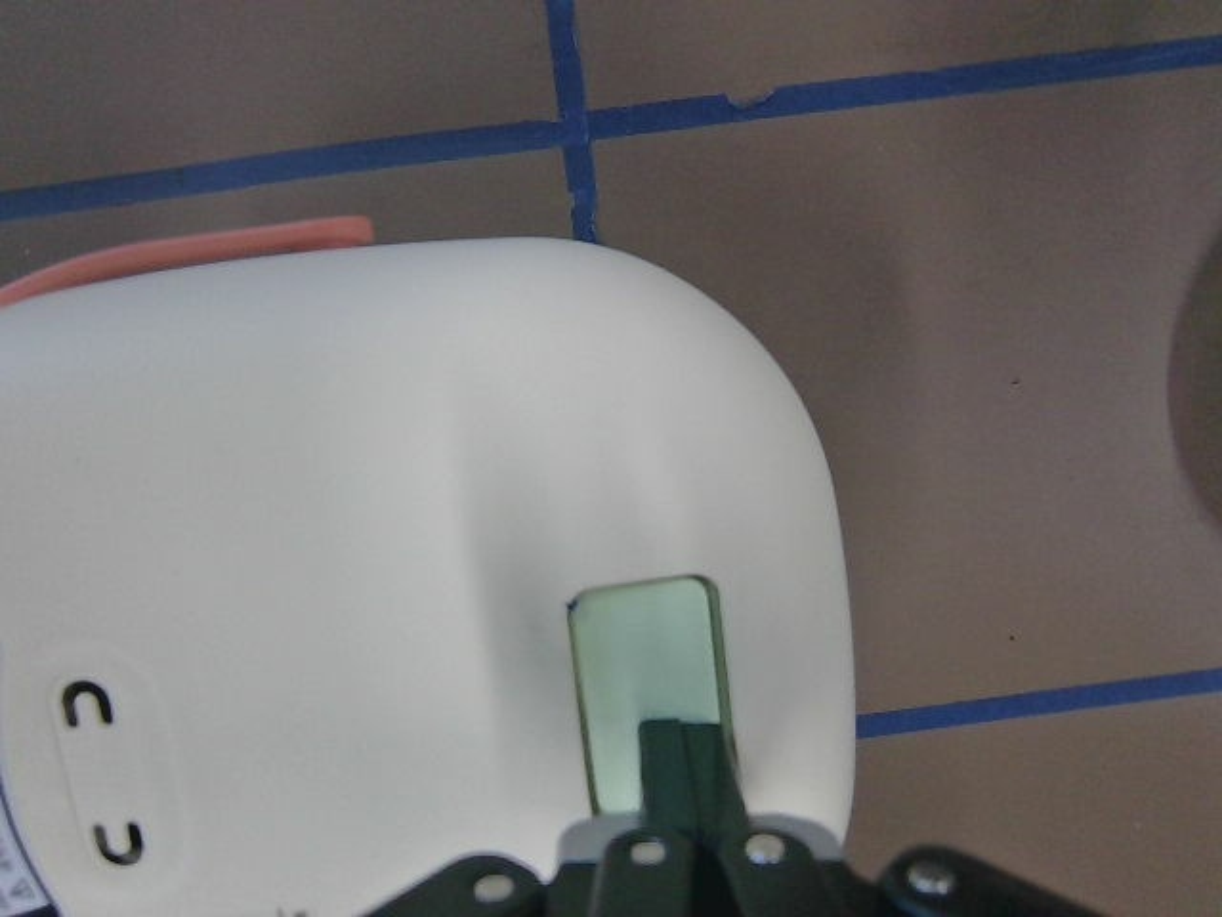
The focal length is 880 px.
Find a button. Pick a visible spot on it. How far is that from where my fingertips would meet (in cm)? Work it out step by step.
Where the fingertips would meet: at (682, 784), depth: about 16.0 cm
Button: at (646, 658), depth: about 14.9 cm
Ahead = object depth - fingertip depth = 14.9 - 16.0 = -1.1 cm
Right of the fingertips: about -0.7 cm
Down from the fingertips: about -2.5 cm
Distance = sqrt(ahead^2 + right^2 + down^2) = sqrt((-1.1)^2 + (-0.7)^2 + (-2.5)^2) = 2.8 cm
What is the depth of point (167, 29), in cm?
30.2
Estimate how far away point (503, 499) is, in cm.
14.6
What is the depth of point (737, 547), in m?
0.151
